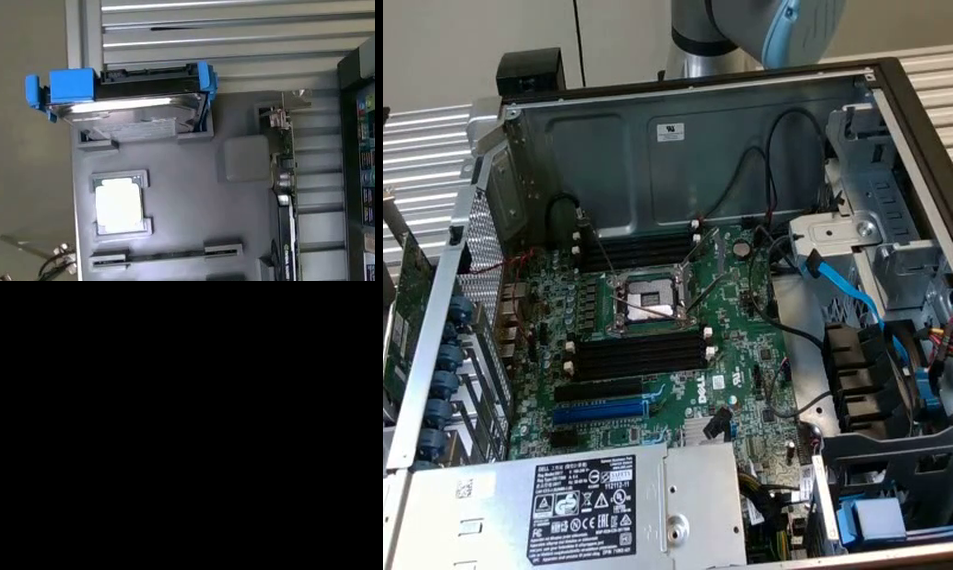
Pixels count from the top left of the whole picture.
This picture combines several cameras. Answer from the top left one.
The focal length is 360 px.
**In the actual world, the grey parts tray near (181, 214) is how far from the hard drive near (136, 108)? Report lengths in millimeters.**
Looks like 162 millimeters.

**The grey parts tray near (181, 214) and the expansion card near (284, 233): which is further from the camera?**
That's the grey parts tray.

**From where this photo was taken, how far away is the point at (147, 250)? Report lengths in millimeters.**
Roughly 353 millimeters from the viewpoint.

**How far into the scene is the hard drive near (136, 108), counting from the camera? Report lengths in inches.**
The depth is 9.0 inches.

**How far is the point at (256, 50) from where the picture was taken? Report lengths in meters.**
That's 0.391 meters.

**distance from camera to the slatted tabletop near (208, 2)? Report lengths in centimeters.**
Approximately 39.7 centimeters.

